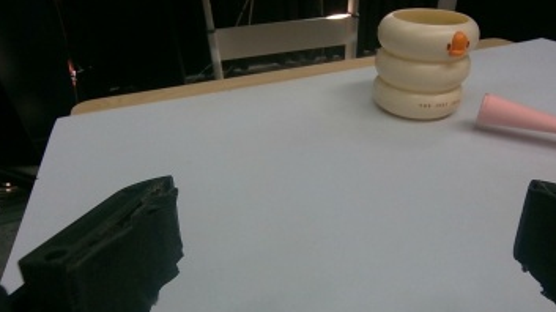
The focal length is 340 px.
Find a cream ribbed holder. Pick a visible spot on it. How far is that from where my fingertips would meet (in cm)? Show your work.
Where the fingertips would meet: pixel (344, 201), depth ~ 11.4 cm
Cream ribbed holder: pixel (427, 37), depth ~ 32.5 cm
Forward = object depth - fingertip depth = 32.5 - 11.4 = 21.1 cm
Right of the fingertips ~ 9.8 cm
Down from the fingertips ~ -14.3 cm
Distance = sqrt(forward**2 + right**2 + down**2) = sqrt(21.1**2 + 9.8**2 + (-14.3)**2) = 27.3 cm
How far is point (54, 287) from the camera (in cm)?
5.5
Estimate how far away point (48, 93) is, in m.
1.133
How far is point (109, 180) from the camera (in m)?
0.294
